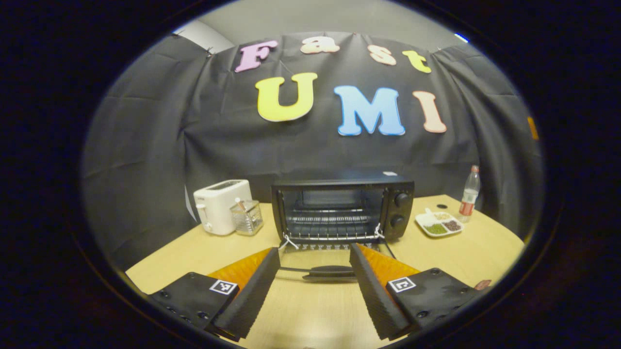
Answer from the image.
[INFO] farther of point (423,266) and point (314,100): point (314,100)
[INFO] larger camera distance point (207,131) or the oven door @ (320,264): point (207,131)
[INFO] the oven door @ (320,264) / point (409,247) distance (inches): 10
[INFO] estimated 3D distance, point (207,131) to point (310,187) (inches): 34
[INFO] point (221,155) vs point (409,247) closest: point (409,247)
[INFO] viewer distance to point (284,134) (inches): 31
